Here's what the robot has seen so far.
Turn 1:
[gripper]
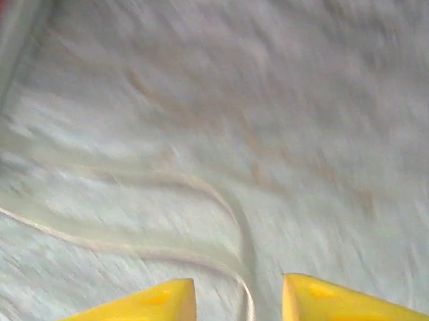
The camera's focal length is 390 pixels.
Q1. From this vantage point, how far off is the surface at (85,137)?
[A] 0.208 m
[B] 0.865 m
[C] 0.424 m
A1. [A]

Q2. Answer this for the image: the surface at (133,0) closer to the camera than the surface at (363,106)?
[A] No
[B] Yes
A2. [A]

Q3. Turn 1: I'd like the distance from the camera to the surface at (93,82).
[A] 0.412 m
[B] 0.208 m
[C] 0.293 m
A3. [B]

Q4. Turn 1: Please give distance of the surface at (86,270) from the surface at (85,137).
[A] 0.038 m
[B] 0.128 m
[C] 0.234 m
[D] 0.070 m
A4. [D]

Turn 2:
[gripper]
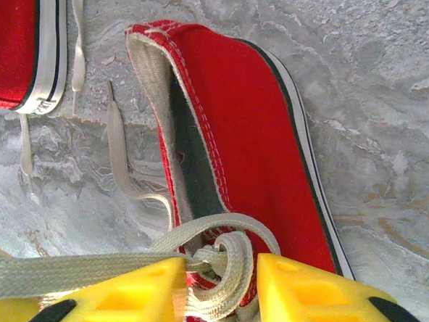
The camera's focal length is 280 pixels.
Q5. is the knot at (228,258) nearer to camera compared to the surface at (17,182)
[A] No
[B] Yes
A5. [B]

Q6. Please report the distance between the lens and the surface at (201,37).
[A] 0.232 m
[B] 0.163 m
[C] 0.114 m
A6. [C]

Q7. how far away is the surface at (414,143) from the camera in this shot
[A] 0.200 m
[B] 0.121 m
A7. [B]

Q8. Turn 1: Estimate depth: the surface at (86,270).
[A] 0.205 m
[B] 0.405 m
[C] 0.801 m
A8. [A]

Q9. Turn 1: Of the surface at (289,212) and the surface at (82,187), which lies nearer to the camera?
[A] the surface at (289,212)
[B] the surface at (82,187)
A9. [A]

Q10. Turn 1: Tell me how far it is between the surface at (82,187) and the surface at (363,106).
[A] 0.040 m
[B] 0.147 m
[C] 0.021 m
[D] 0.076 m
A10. [B]

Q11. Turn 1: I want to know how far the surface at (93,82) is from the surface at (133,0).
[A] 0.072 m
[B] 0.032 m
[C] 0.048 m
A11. [C]

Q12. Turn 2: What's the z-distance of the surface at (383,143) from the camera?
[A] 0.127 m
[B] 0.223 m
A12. [A]

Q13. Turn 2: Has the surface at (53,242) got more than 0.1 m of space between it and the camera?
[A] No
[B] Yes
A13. [B]

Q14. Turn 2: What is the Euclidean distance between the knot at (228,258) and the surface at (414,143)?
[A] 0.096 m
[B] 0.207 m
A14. [A]

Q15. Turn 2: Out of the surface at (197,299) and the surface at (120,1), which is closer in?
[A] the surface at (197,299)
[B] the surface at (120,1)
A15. [A]

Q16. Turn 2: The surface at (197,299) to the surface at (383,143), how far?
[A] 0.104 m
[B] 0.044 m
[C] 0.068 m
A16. [A]

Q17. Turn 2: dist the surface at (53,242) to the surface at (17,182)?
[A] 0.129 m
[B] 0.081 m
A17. [B]

